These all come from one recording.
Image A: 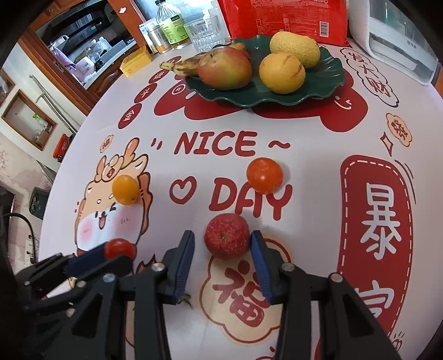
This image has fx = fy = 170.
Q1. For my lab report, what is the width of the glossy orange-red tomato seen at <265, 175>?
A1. 3.0 cm

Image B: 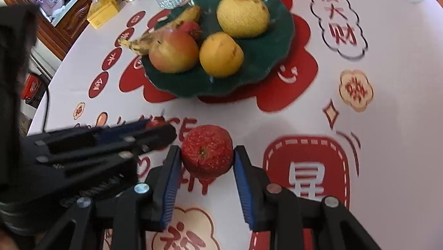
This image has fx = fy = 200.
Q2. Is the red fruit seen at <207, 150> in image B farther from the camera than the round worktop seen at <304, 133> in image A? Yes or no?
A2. no

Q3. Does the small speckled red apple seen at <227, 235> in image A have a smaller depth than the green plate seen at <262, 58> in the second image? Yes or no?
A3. yes

